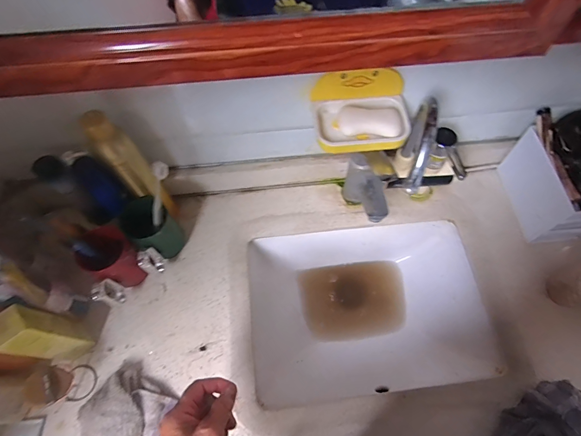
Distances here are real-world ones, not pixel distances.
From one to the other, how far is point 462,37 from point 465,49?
0.013m

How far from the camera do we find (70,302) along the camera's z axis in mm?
518

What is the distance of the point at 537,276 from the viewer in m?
0.550

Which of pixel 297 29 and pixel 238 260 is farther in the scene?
pixel 238 260

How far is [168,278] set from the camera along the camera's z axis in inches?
22.75

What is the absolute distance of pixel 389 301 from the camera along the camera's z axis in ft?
2.261

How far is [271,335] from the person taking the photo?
0.627 metres

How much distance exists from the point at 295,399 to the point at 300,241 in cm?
30.3

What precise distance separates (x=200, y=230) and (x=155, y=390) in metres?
0.272

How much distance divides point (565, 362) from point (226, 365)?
0.537 meters

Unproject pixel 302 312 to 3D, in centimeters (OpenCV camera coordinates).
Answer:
(2.6, 19.8, 67.7)

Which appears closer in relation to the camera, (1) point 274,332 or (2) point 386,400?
(2) point 386,400

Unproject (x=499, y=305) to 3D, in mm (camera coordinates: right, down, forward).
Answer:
(362, 153, 541)

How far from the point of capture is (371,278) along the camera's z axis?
710mm

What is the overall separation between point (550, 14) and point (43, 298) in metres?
0.665

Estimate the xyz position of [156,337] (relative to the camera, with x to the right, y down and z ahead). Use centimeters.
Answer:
(-21.4, 19.4, 53.7)

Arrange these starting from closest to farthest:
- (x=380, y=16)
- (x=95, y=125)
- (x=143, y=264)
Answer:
(x=380, y=16) < (x=95, y=125) < (x=143, y=264)

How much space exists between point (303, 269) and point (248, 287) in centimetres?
17.5

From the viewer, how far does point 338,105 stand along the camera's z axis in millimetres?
501

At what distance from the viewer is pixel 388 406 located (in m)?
0.470

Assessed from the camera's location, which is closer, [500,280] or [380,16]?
[380,16]

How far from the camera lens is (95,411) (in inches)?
18.00

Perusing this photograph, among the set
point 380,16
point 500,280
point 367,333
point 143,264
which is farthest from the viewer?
point 367,333
